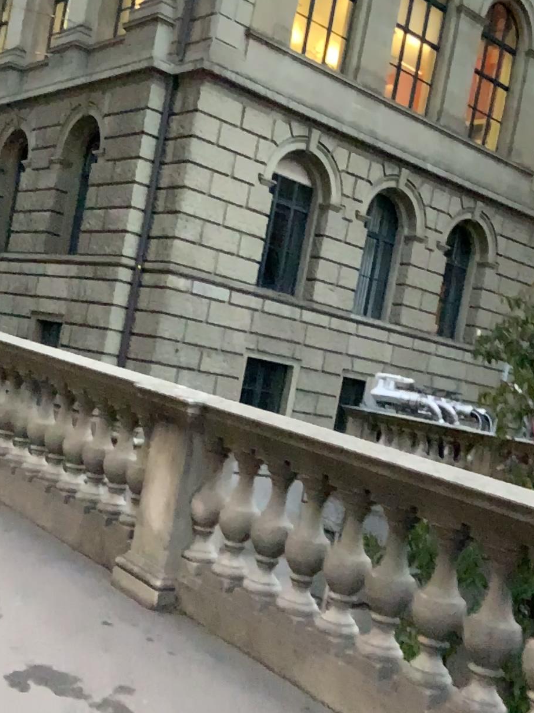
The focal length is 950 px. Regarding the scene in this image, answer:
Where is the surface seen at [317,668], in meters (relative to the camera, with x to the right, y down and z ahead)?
(0.20, 1.26, 3.77)

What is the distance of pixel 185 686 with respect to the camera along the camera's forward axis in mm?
3723

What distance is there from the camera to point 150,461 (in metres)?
4.81

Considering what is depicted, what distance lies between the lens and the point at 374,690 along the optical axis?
3553mm

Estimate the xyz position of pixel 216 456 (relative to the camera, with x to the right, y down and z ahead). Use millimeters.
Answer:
(-245, 487, 4567)

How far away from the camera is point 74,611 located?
4.38 m

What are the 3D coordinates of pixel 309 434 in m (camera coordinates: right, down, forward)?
(0.17, 0.33, 3.95)

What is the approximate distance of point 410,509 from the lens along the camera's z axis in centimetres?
367

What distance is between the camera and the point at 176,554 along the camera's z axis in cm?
465

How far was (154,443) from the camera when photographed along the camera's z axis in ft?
15.7

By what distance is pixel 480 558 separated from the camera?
340cm

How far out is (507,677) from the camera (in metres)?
3.32
